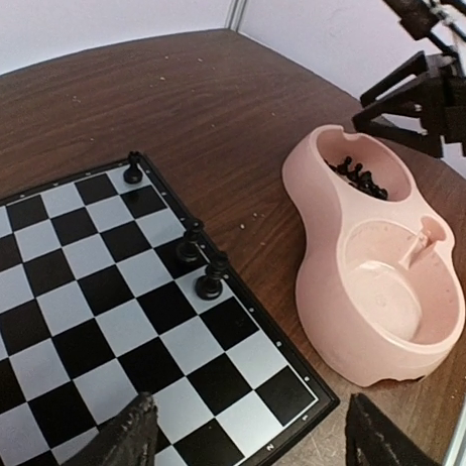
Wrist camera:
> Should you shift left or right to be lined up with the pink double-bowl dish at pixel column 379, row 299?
Right.
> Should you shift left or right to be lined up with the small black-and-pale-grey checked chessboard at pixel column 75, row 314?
Left.
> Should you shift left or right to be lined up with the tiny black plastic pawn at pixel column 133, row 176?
Left.
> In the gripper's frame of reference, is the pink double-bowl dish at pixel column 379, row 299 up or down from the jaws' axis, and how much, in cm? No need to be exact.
9 centimeters down.
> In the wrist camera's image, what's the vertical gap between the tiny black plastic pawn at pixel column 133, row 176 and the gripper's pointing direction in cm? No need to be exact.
2 centimeters up.
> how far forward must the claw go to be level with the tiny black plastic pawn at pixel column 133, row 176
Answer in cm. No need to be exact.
About 22 centimeters.
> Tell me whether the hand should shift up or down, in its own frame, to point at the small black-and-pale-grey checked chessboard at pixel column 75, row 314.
Down.
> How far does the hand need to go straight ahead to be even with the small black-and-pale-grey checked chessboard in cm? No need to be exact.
About 10 centimeters.
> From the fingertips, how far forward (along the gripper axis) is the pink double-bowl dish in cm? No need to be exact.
About 18 centimeters.
